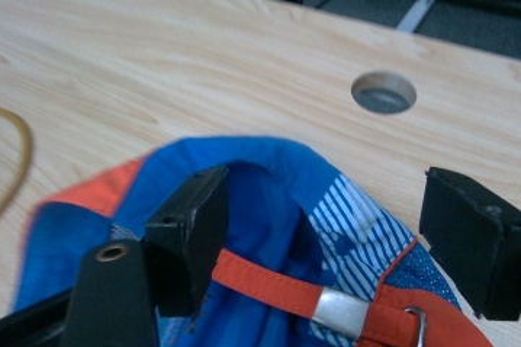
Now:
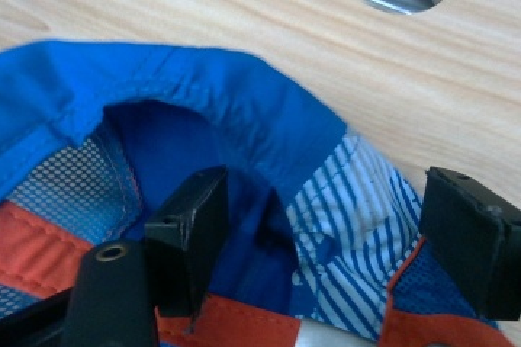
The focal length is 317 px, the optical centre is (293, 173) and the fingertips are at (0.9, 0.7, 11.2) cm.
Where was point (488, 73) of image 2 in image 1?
[441, 153]
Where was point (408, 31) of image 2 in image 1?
[390, 126]
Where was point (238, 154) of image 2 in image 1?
[280, 190]
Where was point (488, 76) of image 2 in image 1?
[441, 155]
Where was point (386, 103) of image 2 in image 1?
[375, 172]
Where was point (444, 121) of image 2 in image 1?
[413, 183]
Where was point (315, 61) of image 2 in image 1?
[329, 145]
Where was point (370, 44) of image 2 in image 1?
[365, 134]
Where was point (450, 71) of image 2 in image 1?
[417, 152]
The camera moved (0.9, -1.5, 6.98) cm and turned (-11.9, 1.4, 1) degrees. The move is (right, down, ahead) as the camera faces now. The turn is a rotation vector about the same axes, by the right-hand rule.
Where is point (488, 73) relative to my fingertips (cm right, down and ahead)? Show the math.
In image 1: (441, 153)
Lens distortion: small
Without the rotation = (441, 153) rotated by (11.9, -1.4, -1) degrees = (436, 83)
Shift in x = 436 - 488 = -52 px
Pixels from centre = 436 - 293 = 143 px
Depth = (focal length * move right - pixels from centre * move ahead) / shift = (317 * 0.9 - 143 * 6.98) / (-52) = (285.3 - 998.14) / (-52) = -712.84 / (-52) = 13.7 cm
Right of the camera = (x - centre x) * depth / focal length = (488 - 293) * 13.7 / 317 = 8.4 cm
Down from the camera = (y - centre y) * depth / focal length = (73 - 173) * 13.7 / 317 = -4.3 cm
Offset = (right, down, depth) - fingertips = (8.4, -4.3, 13.7) - (0.9, 0.7, 11.2) = (7.5, -5.0, 2.5) cm
Between the fingers? no
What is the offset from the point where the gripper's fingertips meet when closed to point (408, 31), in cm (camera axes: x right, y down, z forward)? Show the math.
In image 1: (390, 126)
Lens distortion: small
Without the rotation = (390, 126) rotated by (11.9, -1.4, -1) degrees = (385, 54)
Shift in x = 385 - 408 = -23 px
Pixels from centre = 385 - 293 = 92 px
Depth = (focal length * move right - pixels from centre * move ahead) / shift = (317 * 0.9 - 92 * 6.98) / (-23) = (285.3 - 642.16) / (-23) = -356.86 / (-23) = 15.5 cm
Right of the camera = (x - centre x) * depth / focal length = (408 - 293) * 15.5 / 317 = 5.6 cm
Down from the camera = (y - centre y) * depth / focal length = (31 - 173) * 15.5 / 317 = -6.9 cm
Offset = (right, down, depth) - fingertips = (5.6, -6.9, 15.5) - (0.9, 0.7, 11.2) = (4.7, -7.6, 4.3) cm
Between the fingers? no
